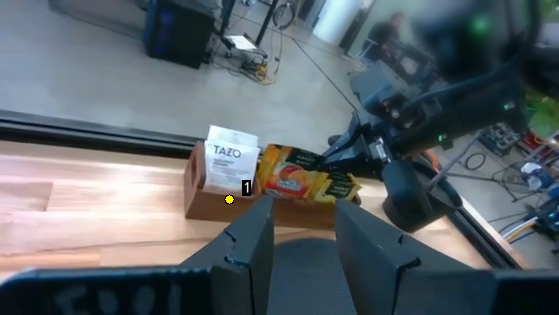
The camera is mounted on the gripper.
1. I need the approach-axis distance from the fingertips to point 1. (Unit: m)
0.207m.
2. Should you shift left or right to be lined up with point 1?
Left.
